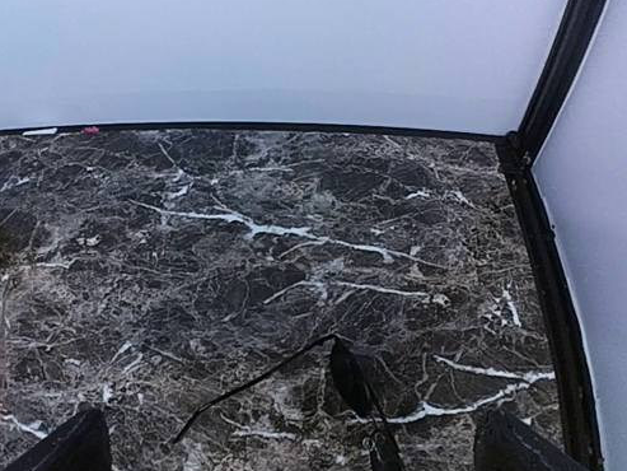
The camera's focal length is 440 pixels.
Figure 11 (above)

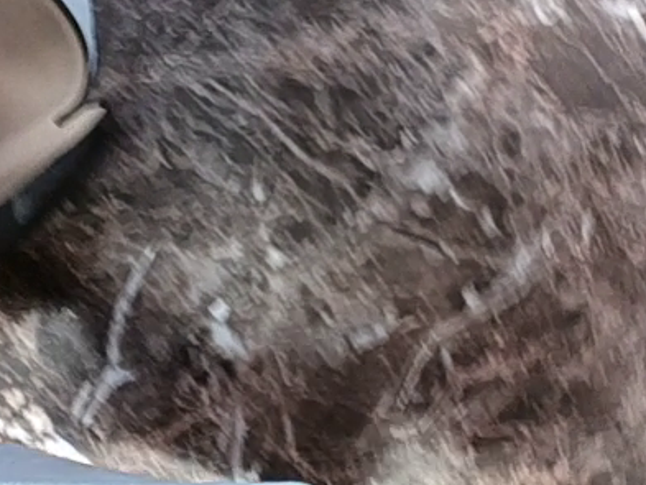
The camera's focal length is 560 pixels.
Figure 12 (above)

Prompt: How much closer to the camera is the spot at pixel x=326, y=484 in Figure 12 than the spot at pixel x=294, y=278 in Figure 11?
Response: 9.0 in

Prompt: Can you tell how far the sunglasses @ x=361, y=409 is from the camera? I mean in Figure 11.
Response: about 12.8 in

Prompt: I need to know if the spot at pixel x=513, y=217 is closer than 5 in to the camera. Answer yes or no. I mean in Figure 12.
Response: no

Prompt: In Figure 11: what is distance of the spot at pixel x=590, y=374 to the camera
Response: about 14.5 in

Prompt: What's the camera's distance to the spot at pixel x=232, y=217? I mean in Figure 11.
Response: about 17.1 in

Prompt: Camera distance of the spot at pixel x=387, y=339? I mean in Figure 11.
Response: about 14.3 in

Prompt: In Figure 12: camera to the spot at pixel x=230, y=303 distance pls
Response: about 6.9 in

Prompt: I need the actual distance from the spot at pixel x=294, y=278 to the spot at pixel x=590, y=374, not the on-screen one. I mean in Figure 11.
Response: about 12.5 in

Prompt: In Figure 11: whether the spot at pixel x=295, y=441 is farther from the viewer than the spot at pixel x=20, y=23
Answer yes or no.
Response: no

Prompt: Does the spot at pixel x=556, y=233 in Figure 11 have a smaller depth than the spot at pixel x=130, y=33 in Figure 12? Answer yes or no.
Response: no

